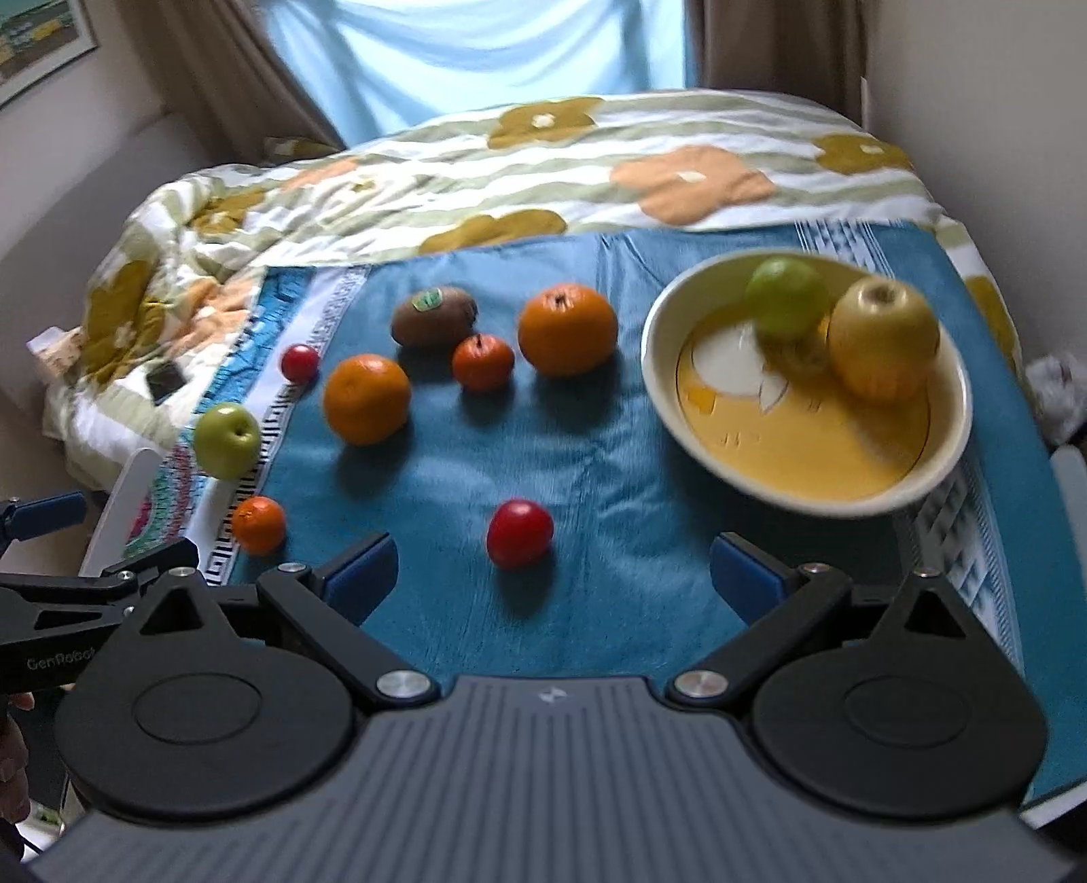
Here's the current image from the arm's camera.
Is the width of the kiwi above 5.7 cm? nope
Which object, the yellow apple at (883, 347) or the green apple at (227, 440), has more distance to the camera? the green apple
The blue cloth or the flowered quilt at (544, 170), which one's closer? the blue cloth
